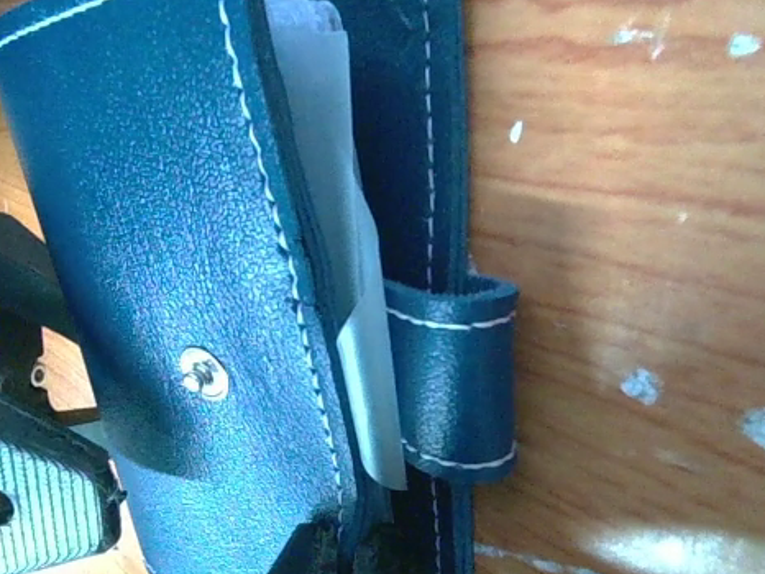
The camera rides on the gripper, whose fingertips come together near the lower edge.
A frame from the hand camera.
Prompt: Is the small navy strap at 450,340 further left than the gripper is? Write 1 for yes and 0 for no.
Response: 0

